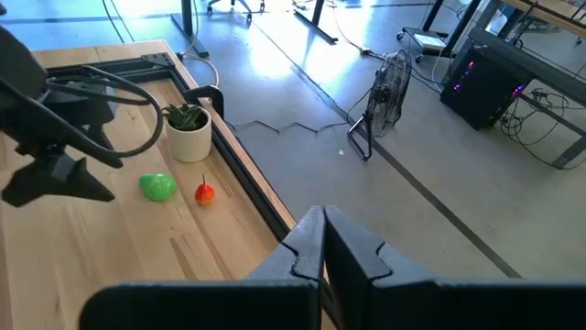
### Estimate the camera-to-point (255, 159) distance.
177.3 cm

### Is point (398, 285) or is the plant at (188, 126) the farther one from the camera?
The plant at (188, 126)

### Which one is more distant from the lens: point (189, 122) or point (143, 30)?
Point (143, 30)

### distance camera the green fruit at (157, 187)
46.8 cm

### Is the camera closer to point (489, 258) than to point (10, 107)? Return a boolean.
False

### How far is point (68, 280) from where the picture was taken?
36.9 cm

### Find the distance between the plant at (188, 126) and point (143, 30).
255.0 cm

